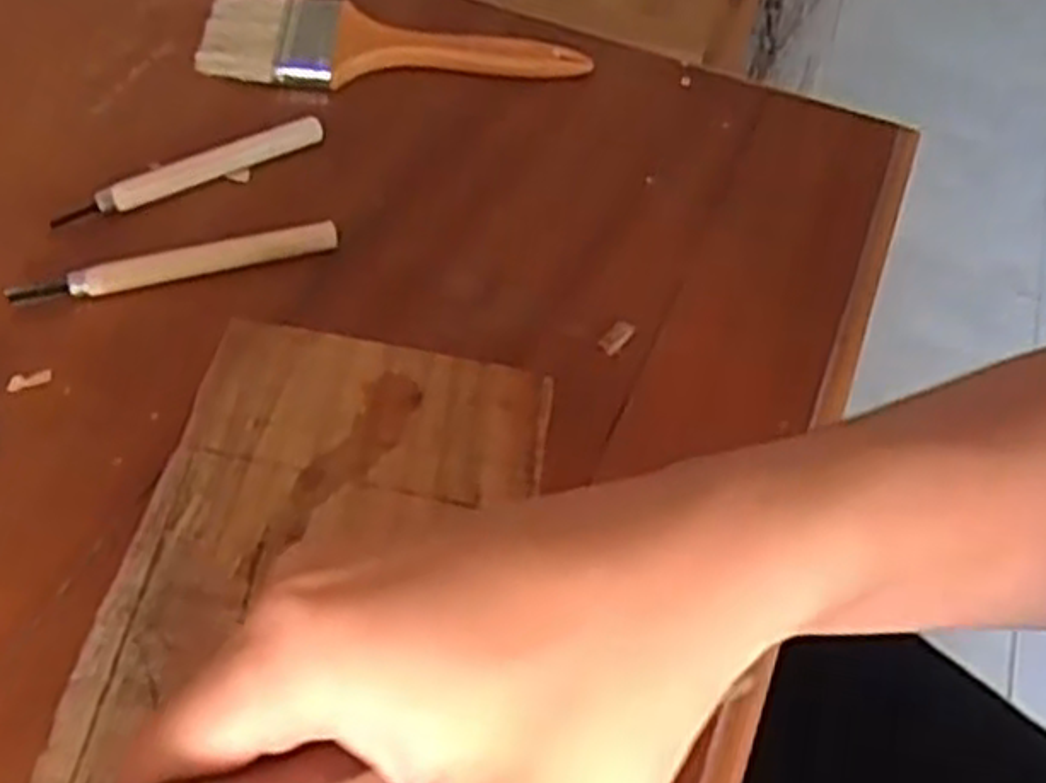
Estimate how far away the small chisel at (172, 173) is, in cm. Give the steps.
Opposite edges: (51, 223), (322, 128)
Physical size ≈ 12.4 cm
Apparent size = √((322 − 51)² + (223 − 128)²) = 287 px
Focal length ≈ 1130 px
Depth = focal length × physical size ÷ apparent size = 1130 × 12.4 ÷ 287 = 48.8 cm
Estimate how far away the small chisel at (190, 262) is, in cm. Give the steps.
Opposite edges: (7, 299), (337, 235)
Physical size ≈ 13.2 cm
Apparent size = √((337 − 7)² + (299 − 235)²) = 336 px
Depth = focal length × physical size ÷ apparent size = 1130 × 13.2 ÷ 336 = 44.4 cm
